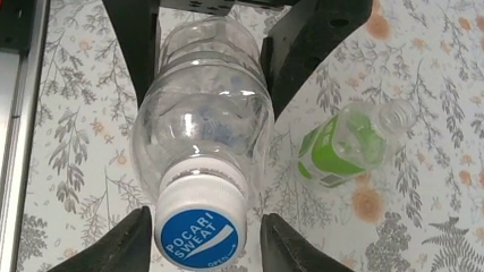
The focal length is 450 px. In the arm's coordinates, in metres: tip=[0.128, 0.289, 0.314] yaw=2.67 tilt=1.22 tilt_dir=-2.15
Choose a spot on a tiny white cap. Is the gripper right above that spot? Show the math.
Tiny white cap: at (202, 206)
Where the gripper would land: (205, 222)
Offset right in the picture ≈ -0.007 m
Offset up in the picture ≈ 0.000 m
Picture right, in the arm's axes = (cos(yaw), sin(yaw)) = (cos(2.67), sin(2.67)) = (-0.891, 0.454)
Picture up, in the arm's axes = (-sin(yaw), cos(yaw)) = (-0.454, -0.891)
Move = offset right · picture right + offset up · picture up = -0.007 · (-0.891, 0.454) + 0.000 · (-0.454, -0.891) = (0.006, -0.003) m
Goal = tip + move = (0.128, 0.289) + (0.006, -0.003) = (0.134, 0.286) m
Distance to move = √(0.006² + (-0.003)²) = 0.007 m
Lined up (within 0.02 m)? 0.007 < 0.02, so yes
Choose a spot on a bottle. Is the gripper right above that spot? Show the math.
Bottle: at (204, 121)
Where the gripper would land: (205, 222)
Offset right in the picture ≈ 0.001 m
Offset up in the picture ≈ 0.040 m
Picture right, in the arm's axes = (cos(yaw), sin(yaw)) = (cos(2.67), sin(2.67)) = (-0.891, 0.454)
Picture up, in the arm's axes = (-sin(yaw), cos(yaw)) = (-0.454, -0.891)
Move = offset right · picture right + offset up · picture up = 0.001 · (-0.891, 0.454) + 0.040 · (-0.454, -0.891) = (-0.019, -0.035) m
Goal = tip + move = (0.128, 0.289) + (-0.019, -0.035) = (0.109, 0.254) m
Distance to move = √((-0.019)² + (-0.035)²) = 0.040 m
Lined up (within 0.02 m)? 0.040 ≥ 0.02, so no
